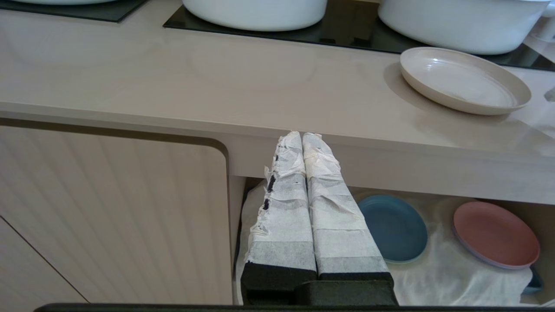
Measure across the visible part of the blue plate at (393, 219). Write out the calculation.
Physical span ≈ 18.3 cm
Edges: (381, 195), (413, 259)
Span in the image = √((413 - 381)² + (259 - 195)²) = 72 px
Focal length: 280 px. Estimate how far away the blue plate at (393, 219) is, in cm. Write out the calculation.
Depth = focal length × physical span / span in the image = 280 × 18.3 / 72 = 71.2 cm
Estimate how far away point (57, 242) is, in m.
0.530
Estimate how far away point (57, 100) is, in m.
0.341
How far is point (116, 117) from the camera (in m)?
0.338
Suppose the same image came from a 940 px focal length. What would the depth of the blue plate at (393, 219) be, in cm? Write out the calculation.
Depth = focal length × physical span / span in the image = 940 × 18.3 / 72 = 238.9 cm
